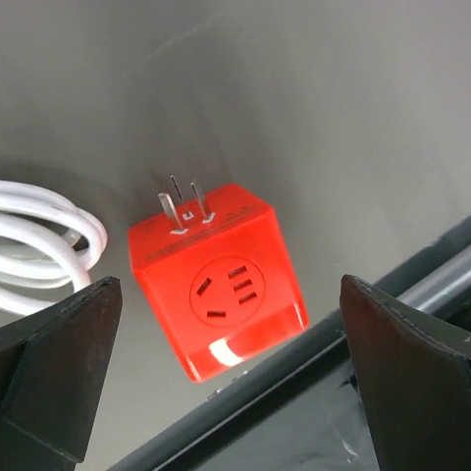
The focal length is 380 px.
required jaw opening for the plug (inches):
2.3
